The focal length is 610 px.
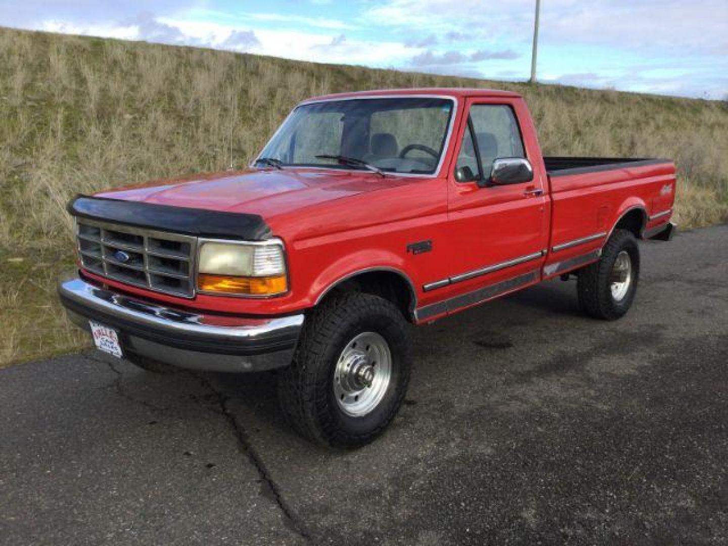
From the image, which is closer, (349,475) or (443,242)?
(349,475)

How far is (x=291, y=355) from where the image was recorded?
286 cm

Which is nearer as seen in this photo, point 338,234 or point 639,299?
point 338,234

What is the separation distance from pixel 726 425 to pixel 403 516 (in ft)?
6.81

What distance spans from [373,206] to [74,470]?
2.01 metres

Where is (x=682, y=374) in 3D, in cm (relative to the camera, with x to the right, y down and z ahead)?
(220, 70, 424)

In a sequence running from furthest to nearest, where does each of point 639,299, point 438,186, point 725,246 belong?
point 725,246
point 639,299
point 438,186

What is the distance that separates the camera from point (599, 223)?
16.7 feet

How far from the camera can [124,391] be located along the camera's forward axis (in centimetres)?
396

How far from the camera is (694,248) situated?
8.84 metres

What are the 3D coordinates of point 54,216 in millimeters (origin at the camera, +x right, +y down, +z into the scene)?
(-3617, -664, 7156)

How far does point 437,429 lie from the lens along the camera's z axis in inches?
137

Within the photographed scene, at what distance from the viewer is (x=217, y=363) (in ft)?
9.08

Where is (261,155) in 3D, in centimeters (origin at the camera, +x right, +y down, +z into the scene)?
(-75, -86, 448)

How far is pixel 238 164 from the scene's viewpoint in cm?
1060

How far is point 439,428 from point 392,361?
480mm

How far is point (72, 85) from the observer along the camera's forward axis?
13.0 metres

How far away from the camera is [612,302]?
5410mm

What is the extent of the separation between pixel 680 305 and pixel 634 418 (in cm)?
282

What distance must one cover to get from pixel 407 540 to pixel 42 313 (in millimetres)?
4103

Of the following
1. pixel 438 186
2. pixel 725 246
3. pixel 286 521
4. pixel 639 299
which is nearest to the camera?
pixel 286 521

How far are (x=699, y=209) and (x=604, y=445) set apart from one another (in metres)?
10.5

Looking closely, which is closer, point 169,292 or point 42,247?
point 169,292
